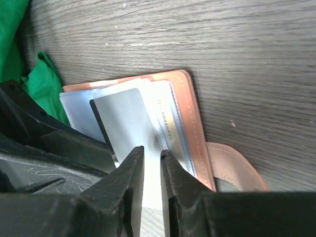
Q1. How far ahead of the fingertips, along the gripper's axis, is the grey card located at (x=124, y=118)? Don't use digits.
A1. three centimetres

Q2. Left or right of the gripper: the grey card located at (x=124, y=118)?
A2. left

